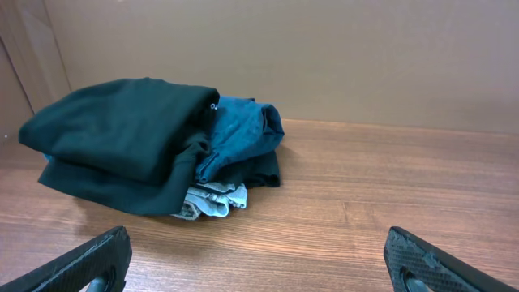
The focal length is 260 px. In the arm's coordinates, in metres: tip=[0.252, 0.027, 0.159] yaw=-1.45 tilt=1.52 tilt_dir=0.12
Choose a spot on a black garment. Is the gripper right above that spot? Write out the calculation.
Black garment: at (122, 132)
Spot straight below the gripper: below the picture
Offset right in the picture ≈ -0.158 m
Offset up in the picture ≈ 0.209 m
Picture right, in the arm's axes = (cos(yaw), sin(yaw)) = (cos(-1.45), sin(-1.45)) = (0.121, -0.993)
Picture up, in the arm's axes = (-sin(yaw), cos(yaw)) = (0.993, 0.121)
Move = offset right × picture right + offset up × picture up = -0.158 × (0.121, -0.993) + 0.209 × (0.993, 0.121) = (0.188, 0.182) m
Goal = tip + move = (0.252, 0.027) + (0.188, 0.182) = (0.440, 0.209) m
Distance to move = √(0.188² + 0.182²) = 0.262 m
Lined up (within 0.02 m)? 0.262 ≥ 0.02, so no
